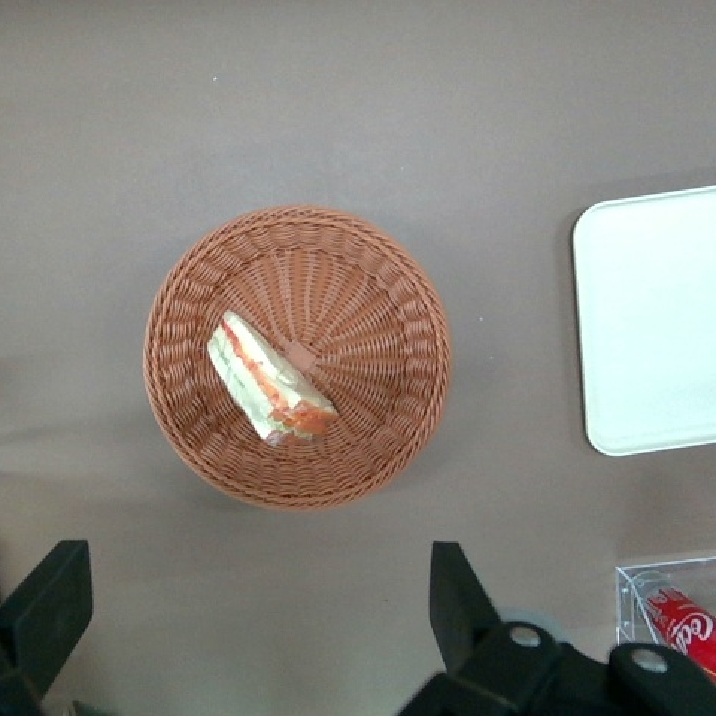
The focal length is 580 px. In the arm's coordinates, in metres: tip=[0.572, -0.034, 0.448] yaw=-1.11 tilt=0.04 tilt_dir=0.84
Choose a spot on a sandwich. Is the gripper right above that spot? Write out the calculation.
Sandwich: at (270, 381)
Where the gripper would land: (300, 362)
Offset right in the image ≈ -0.024 m
Offset up in the image ≈ -0.005 m
Image right, in the arm's axes = (cos(yaw), sin(yaw)) = (cos(-1.11), sin(-1.11)) = (0.445, -0.896)
Image up, in the arm's axes = (-sin(yaw), cos(yaw)) = (0.896, 0.445)
Move = offset right * image right + offset up * image up = -0.024 * (0.445, -0.896) + (-0.005) * (0.896, 0.445) = (-0.015, 0.019) m
New position = tip + move = (0.572, -0.034) + (-0.015, 0.019) = (0.557, -0.015) m
Length of the move = sqrt((-0.015)^2 + 0.019^2) = 0.024 m
Lined up (within 0.02 m)? 0.024 >= 0.02, so no
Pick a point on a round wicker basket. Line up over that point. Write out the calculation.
Round wicker basket: at (379, 299)
Where the gripper would land: (300, 362)
Offset right in the image ≈ 0.080 m
Offset up in the image ≈ 0.064 m
Image right, in the arm's axes = (cos(yaw), sin(yaw)) = (cos(-1.11), sin(-1.11)) = (0.445, -0.896)
Image up, in the arm's axes = (-sin(yaw), cos(yaw)) = (0.896, 0.445)
Move = offset right * image right + offset up * image up = 0.080 * (0.445, -0.896) + 0.064 * (0.896, 0.445) = (0.093, -0.043) m
New position = tip + move = (0.572, -0.034) + (0.093, -0.043) = (0.665, -0.077) m
Length of the move = sqrt(0.093^2 + (-0.043)^2) = 0.102 m
Already lined up (within 0.02 m)? 0.102 >= 0.02, so no
